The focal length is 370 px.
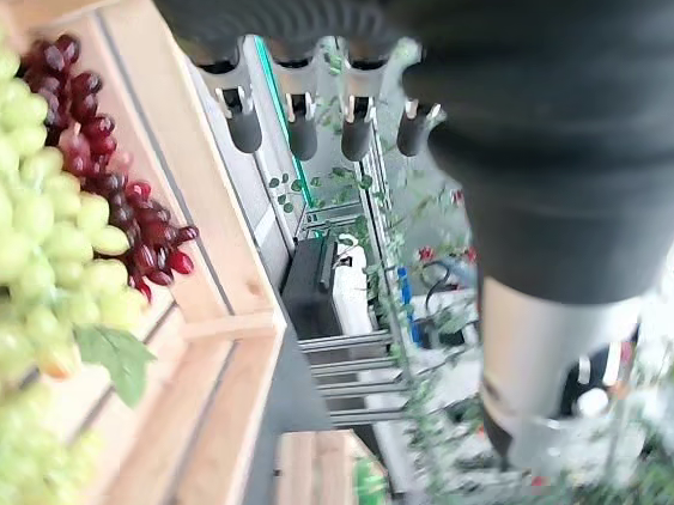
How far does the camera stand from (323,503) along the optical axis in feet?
2.249

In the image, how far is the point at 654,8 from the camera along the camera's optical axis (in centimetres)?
4.4

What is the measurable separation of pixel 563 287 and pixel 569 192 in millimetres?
24

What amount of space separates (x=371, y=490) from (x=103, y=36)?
2.937 ft

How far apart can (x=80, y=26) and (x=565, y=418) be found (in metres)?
0.438

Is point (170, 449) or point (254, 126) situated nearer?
point (254, 126)

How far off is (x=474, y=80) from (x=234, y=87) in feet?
0.325

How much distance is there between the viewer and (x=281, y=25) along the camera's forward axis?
8.0 centimetres

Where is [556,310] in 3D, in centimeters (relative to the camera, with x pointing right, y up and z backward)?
(4.7, -1.3, -8.0)

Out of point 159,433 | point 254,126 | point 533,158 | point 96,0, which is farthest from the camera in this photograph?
point 159,433

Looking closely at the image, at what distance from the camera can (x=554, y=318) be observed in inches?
3.20

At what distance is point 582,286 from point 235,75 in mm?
120

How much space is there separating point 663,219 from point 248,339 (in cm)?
48.4

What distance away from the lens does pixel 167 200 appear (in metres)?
0.414

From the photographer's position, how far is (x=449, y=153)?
0.073 m

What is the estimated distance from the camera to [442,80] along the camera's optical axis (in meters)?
0.064

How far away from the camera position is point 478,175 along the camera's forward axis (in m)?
0.068

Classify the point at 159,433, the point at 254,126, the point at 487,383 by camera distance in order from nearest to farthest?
1. the point at 487,383
2. the point at 254,126
3. the point at 159,433

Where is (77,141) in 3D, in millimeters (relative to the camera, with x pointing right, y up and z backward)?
(-209, 89, -308)

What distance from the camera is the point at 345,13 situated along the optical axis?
7.2cm

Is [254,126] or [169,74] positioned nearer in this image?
[254,126]

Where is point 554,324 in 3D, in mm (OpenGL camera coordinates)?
(48, -16, -82)

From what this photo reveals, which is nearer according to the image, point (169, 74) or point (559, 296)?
point (559, 296)
